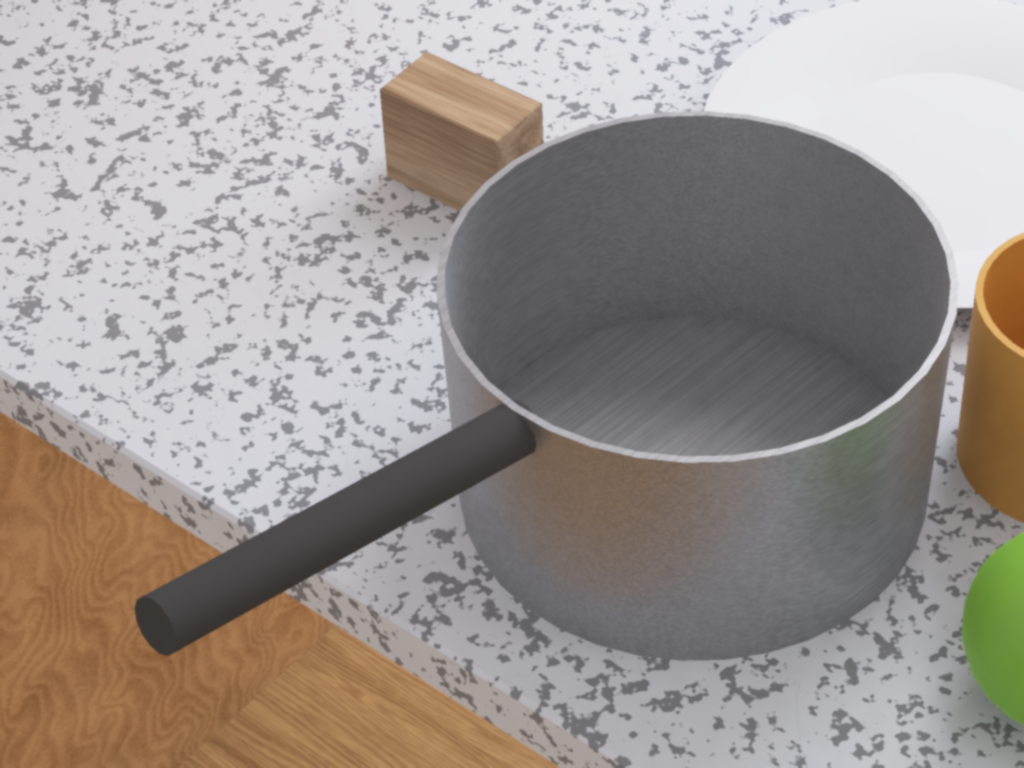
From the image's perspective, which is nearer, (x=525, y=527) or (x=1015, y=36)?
(x=525, y=527)

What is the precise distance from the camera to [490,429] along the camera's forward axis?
0.943 m

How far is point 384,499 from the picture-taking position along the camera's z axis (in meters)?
0.909

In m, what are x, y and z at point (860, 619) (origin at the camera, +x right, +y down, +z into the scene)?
(0.137, 0.093, 1.025)

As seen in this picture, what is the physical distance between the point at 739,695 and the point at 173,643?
24.9cm

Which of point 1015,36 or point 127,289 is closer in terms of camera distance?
point 127,289

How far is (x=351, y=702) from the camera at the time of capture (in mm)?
1854

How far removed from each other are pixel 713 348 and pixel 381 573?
18.6 cm

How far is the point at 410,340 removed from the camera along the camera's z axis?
3.766 ft

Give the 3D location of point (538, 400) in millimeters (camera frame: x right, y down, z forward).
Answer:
(11, 7, 1113)

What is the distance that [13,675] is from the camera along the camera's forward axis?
1.615 metres

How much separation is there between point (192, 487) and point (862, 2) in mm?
432

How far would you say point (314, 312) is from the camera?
3.815ft

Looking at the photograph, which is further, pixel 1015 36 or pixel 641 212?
pixel 1015 36

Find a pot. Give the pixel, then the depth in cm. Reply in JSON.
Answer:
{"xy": [667, 350], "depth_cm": 113.2}

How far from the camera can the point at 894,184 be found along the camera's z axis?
3.404 ft

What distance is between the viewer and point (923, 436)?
991 millimetres

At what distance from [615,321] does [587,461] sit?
0.205 meters
